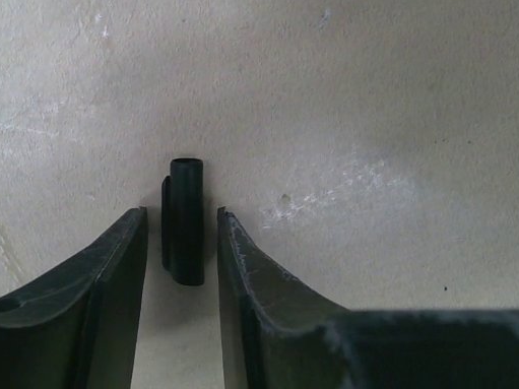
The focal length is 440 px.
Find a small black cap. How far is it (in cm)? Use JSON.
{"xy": [185, 232], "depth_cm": 14.7}
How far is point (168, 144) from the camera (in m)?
0.147
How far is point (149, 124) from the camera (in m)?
0.146
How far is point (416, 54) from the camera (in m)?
0.144
